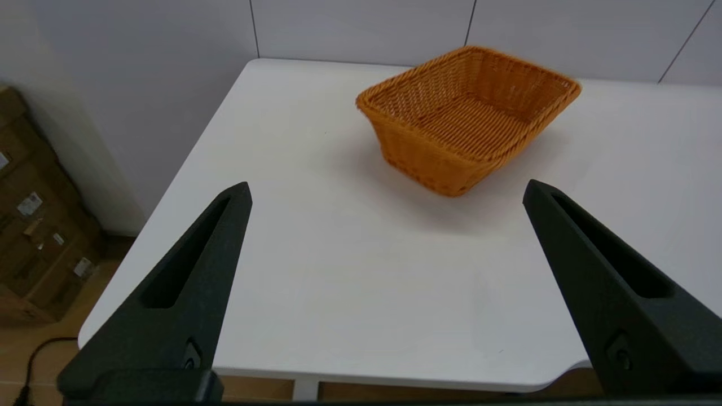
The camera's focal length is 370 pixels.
**How far away from the viewer does point (108, 277) sit? Roughly is fine.**
Approx. 119 cm

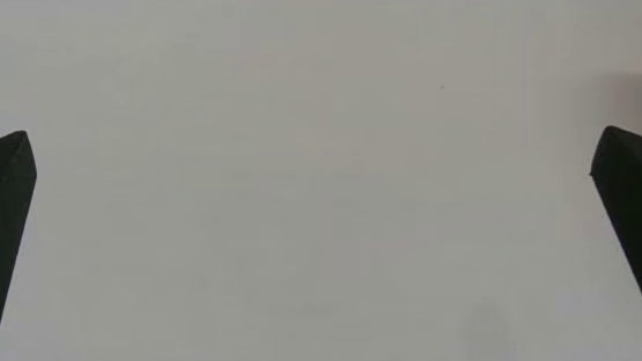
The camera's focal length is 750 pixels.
**How far away from the viewer does point (85, 68) sit? Roughly is fine.**
Approx. 44 cm

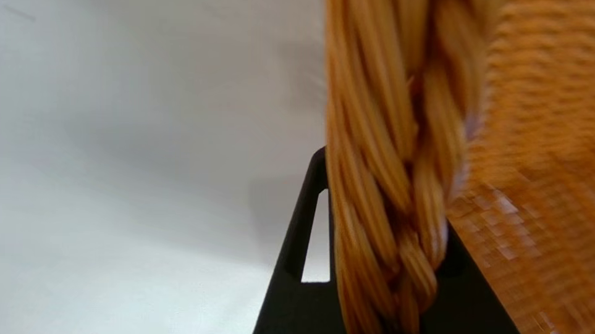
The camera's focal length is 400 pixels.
**How far away from the viewer does point (129, 183) sit? Roughly is fine.**
Approx. 16 cm

